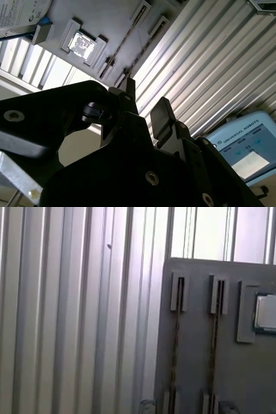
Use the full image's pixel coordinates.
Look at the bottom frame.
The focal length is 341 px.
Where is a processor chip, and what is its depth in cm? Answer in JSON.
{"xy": [271, 314], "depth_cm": 31.3}
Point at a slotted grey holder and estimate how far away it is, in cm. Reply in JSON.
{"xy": [258, 387], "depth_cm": 32.7}
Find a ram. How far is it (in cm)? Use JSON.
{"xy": [214, 354], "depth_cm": 32.2}
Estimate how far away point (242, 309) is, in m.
0.32
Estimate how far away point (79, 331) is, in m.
0.33
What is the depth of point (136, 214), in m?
0.33
